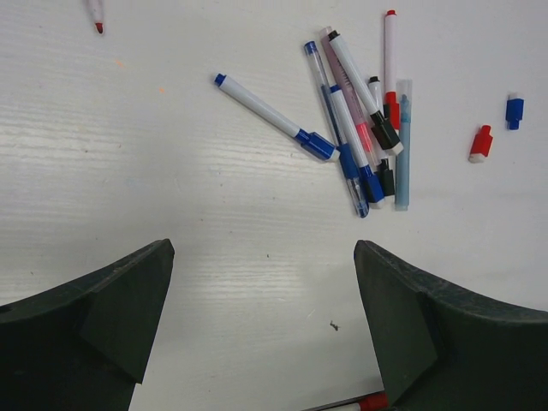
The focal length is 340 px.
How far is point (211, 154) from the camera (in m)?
0.237
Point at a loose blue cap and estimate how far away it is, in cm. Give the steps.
Pixel: (514, 110)
Edge pixels: (514, 98), (514, 129)
Span in pixels = 129 - 98 = 31 px
True span ≈ 3.5 cm
Distance = focal length · true span / span in pixels = 340 · 3.5 / 31 = 38.4 cm
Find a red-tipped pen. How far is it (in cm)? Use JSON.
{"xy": [95, 12], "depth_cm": 20.0}
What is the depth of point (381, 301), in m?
0.117
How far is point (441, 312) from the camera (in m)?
0.074
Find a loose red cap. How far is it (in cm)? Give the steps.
Pixel: (479, 144)
Edge pixels: (476, 162), (487, 125)
Span in pixels = √((487 - 476)² + (162 - 125)²) = 39 px
True span ≈ 4.1 cm
Distance = focal length · true span / span in pixels = 340 · 4.1 / 39 = 35.7 cm
